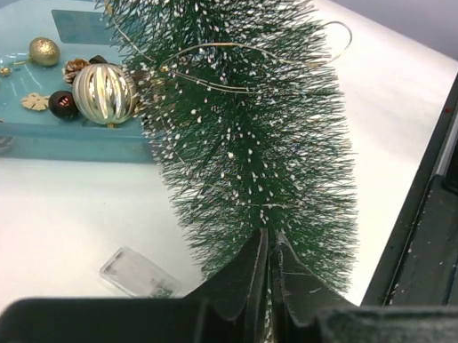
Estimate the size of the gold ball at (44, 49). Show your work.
Physical span ~ 3.9 cm
Endpoints: (44, 37), (44, 66)
Apparent span = 66 - 37 = 29 px
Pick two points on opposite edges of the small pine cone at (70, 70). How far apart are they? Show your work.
Physical span ~ 3.6 cm
Endpoints: (64, 78), (82, 59)
Apparent span = sqrt((82 - 64)**2 + (78 - 59)**2) = 26 px
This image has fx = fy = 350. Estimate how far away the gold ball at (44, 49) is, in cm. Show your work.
Distance from the camera = focal length * physical span / apparent span = 350 * 3.9 / 29 = 47.1 cm
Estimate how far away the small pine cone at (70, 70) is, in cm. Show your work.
Distance from the camera = focal length * physical span / apparent span = 350 * 3.6 / 26 = 48.5 cm
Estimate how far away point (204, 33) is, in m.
0.151
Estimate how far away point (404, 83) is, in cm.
63.5
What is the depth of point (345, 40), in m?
0.677
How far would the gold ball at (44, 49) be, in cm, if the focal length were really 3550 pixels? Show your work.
Distance from the camera = focal length * physical span / apparent span = 3550 * 3.9 / 29 = 477.4 cm
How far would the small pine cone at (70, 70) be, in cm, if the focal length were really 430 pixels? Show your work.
Distance from the camera = focal length * physical span / apparent span = 430 * 3.6 / 26 = 59.5 cm
